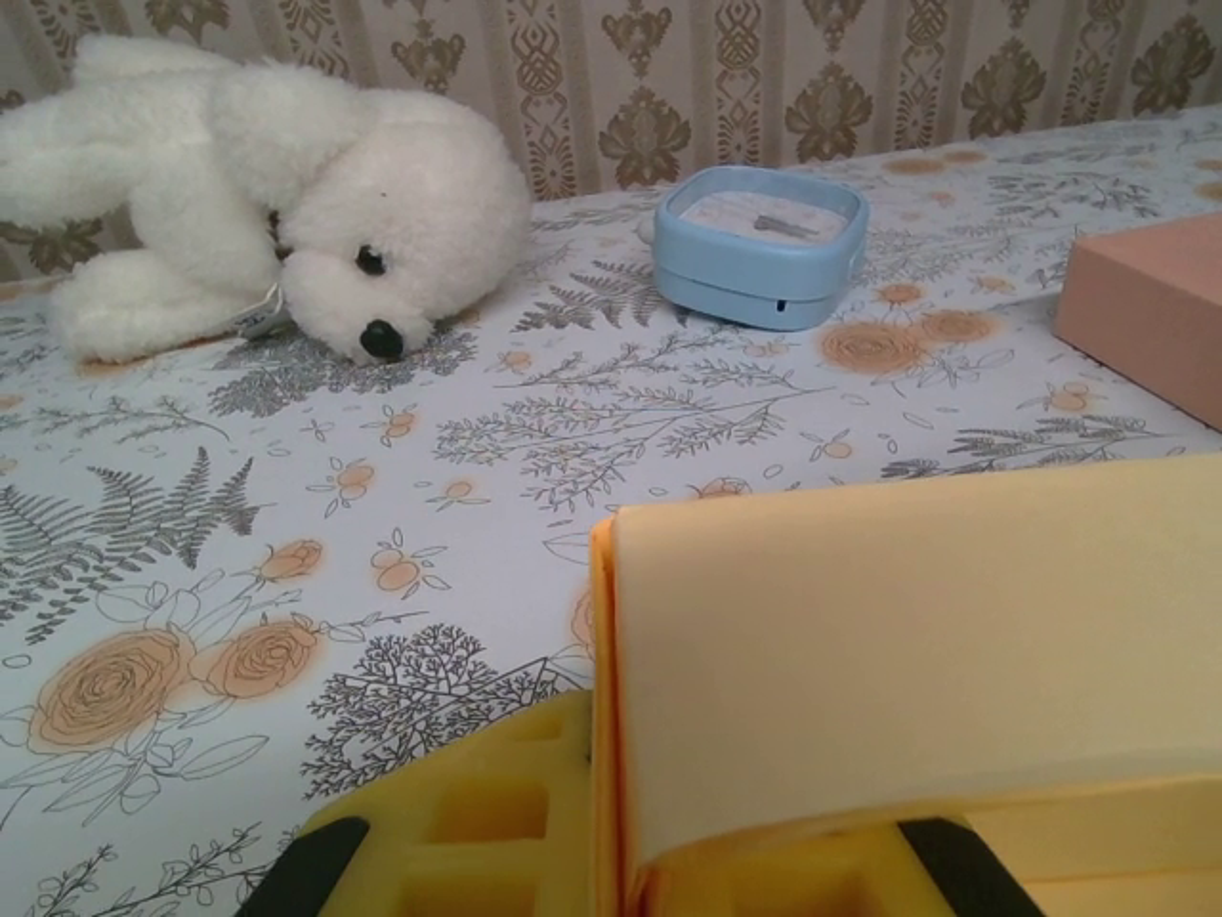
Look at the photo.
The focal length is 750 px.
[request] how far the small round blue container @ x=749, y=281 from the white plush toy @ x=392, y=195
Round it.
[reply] Roughly 15 cm
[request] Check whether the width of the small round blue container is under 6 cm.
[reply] Nope
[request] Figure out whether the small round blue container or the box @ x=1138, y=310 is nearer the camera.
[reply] The box
